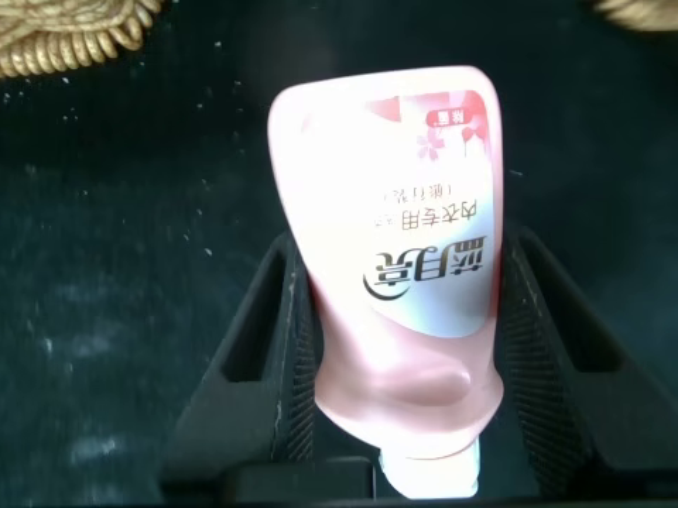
**Depth to the glossy pink squeeze tube at (400, 268), please. (Unit: inches) Answer in a sentence.**
The distance between the lens and the glossy pink squeeze tube at (400, 268) is 4.0 inches.

**What is the depth separation between the surface at (293, 472) and the surface at (528, 136), the farther of the two in inches? Answer in a sentence.**
Along the optical axis, the surface at (528, 136) is offset behind the surface at (293, 472) by 2.7 inches.

**In terms of distance to the camera, which is greater: the surface at (106, 414) or the surface at (326, 198)? Answer in a sentence.**
Comparing the surface at (326, 198) and the surface at (106, 414), the more distant object is the surface at (106, 414).

**Depth to the surface at (174, 205), please. (Unit: inches) Answer in a sentence.**
By my estimate, the surface at (174, 205) is 5.1 inches from the camera.

**What depth would a depth sensor at the camera report for the surface at (425, 179) in inches? Answer in a sentence.**
The distance between the lens and the surface at (425, 179) is 3.8 inches.

